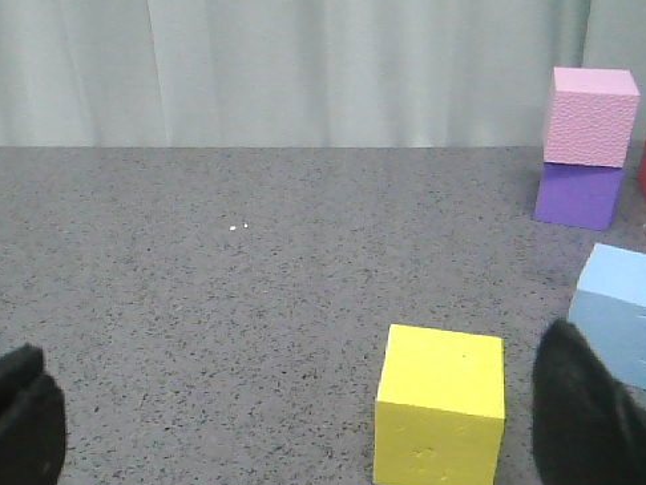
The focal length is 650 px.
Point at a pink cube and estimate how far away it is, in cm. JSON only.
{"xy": [593, 108], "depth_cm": 50.2}
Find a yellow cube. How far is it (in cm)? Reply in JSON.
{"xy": [439, 400], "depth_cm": 31.1}
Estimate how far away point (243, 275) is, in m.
0.514
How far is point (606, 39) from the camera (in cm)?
63.9
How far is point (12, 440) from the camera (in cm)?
8.0
